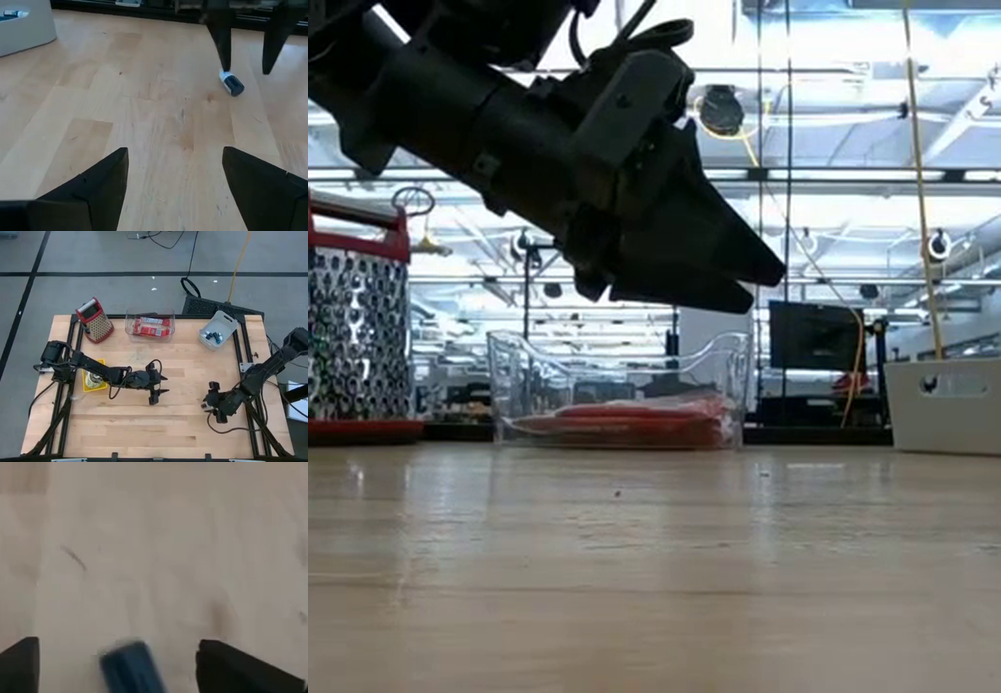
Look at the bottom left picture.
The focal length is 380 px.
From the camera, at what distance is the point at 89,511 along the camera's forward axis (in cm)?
16.1

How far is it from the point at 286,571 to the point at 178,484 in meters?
0.057

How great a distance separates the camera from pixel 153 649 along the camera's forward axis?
5.76 inches

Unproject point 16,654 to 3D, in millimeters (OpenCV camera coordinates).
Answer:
(-33, 19, 86)

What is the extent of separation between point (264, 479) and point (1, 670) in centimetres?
13.9

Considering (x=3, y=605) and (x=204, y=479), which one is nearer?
(x=3, y=605)

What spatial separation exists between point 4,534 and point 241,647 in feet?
0.353

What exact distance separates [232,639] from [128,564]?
1.96 inches

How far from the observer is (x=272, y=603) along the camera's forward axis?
156 mm

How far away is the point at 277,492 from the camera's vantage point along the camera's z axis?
0.561 feet

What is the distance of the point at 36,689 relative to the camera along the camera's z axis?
9.4cm

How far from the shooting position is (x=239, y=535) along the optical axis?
0.164m

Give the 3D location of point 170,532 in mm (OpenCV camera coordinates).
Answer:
(6, -19, 161)

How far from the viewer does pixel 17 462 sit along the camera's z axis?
0.164 meters

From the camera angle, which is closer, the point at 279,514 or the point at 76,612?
the point at 76,612

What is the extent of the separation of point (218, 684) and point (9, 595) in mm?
93

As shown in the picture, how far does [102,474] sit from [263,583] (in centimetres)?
8.2

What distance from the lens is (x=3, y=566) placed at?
150 millimetres

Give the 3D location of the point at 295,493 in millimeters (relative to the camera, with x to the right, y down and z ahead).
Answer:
(58, -35, 172)

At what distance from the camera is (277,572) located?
160mm

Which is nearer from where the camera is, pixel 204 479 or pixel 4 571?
pixel 4 571
